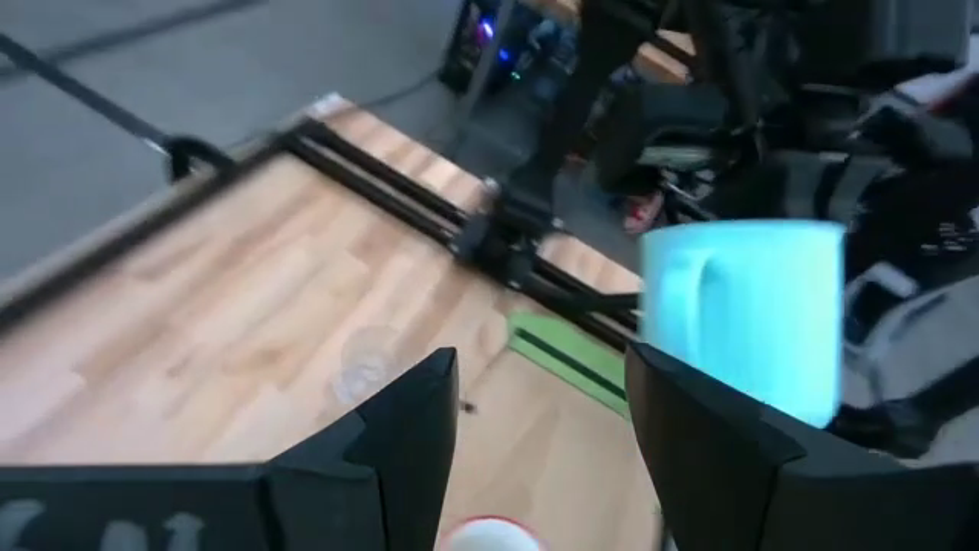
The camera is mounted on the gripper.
<question>how far is the mug at (742, 276) off the gripper centerline, left or right in cm?</question>
<answer>right by 8.7 cm</answer>
<question>If the hand keeps moving straight where it points, how far until the fingertips are level with the mug at (742, 276) in cm?</question>
<answer>8.7 cm</answer>
<question>Along the approach direction, how far is the handle at (681, 277) past the fingertips in cm?</question>
<answer>9.1 cm</answer>
<question>Which way should the end effector shift to line up with the handle at (681, 277), left or right?</question>
<answer>right</answer>
